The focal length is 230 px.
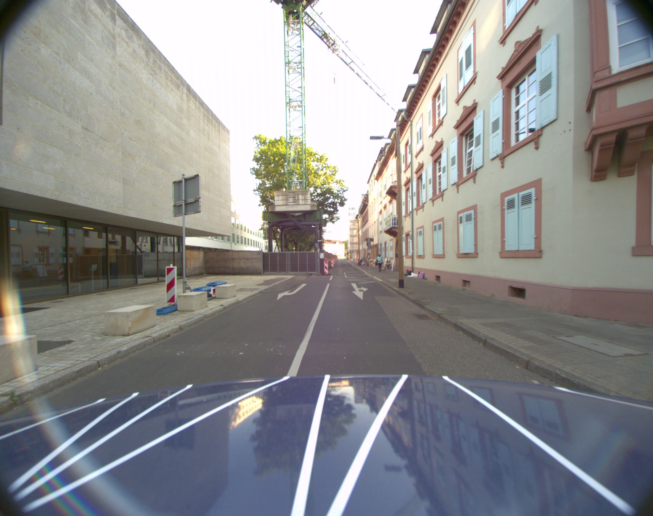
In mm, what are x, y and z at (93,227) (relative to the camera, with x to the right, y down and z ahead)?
(-9592, -1367, 9395)

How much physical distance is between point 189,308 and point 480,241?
31.8 feet

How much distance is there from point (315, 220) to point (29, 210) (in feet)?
64.1

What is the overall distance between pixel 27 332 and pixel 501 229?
41.1 ft

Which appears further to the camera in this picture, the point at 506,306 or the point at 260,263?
the point at 260,263

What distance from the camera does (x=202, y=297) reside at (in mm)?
6906

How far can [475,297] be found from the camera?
27.2 ft

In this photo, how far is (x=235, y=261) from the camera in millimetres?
19595

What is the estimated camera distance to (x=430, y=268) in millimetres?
12935

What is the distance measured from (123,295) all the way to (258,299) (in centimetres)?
593

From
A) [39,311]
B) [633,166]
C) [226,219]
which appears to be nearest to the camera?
[633,166]

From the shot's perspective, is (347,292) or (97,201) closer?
(97,201)

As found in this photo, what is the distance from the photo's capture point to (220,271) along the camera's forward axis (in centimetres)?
1966

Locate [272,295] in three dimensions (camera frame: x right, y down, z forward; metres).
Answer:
(-2.46, 1.56, 10.15)

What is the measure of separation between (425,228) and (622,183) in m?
8.99

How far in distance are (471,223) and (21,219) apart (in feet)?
52.4

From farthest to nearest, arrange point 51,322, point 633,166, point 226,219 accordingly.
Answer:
point 226,219
point 51,322
point 633,166

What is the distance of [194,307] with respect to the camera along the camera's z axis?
648 centimetres

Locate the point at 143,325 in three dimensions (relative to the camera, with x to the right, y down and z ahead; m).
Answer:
(-3.85, 1.35, 4.79)

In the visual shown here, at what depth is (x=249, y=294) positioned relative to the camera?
10.1 m

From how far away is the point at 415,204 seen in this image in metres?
15.2

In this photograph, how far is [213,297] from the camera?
835 cm
